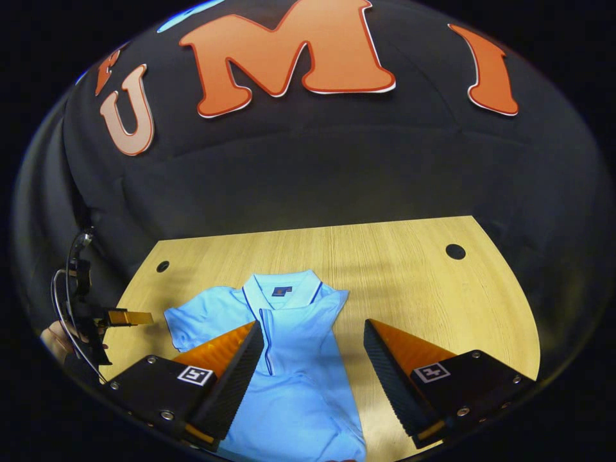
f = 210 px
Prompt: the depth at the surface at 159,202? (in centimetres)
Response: 52.5cm

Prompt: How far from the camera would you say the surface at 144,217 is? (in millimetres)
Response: 570mm

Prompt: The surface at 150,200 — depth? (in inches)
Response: 20.6in

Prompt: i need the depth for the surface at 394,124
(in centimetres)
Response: 30.7cm

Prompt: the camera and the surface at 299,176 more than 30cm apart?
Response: yes

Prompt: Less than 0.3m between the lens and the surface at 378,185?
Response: no

